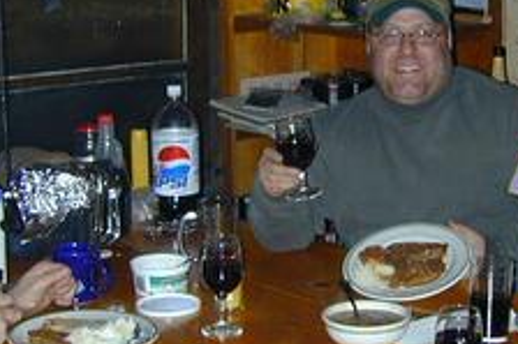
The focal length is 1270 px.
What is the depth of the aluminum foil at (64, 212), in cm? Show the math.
Edges: (8, 198), (120, 199)
Actual size ≈ 26.1 cm
Size in the image = sqrt((120 - 8)^2 + (199 - 198)^2) = 112 px
Distance from the camera = focal length * actual size / size in the image = 1270 * 26.1 / 112 = 296.0 cm
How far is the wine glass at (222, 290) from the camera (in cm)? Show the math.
Edges: (222, 234), (222, 340)
Actual size ≈ 19.6 cm
Size in the image = 340 - 234 = 106 px
Distance from the camera = focal length * actual size / size in the image = 1270 * 19.6 / 106 = 234.8 cm
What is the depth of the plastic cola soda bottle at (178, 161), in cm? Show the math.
Edges: (173, 82), (177, 220)
Actual size ≈ 34.5 cm
Size in the image = sqrt((177 - 173)^2 + (220 - 82)^2) = 138 px
Distance from the camera = focal length * actual size / size in the image = 1270 * 34.5 / 138 = 317.5 cm
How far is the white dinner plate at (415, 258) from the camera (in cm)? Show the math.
Edges: (343, 279), (468, 245)
Actual size ≈ 26.6 cm
Size in the image = sqrt((468 - 343)^2 + (279 - 245)^2) = 130 px
Distance from the camera = focal length * actual size / size in the image = 1270 * 26.6 / 130 = 259.9 cm
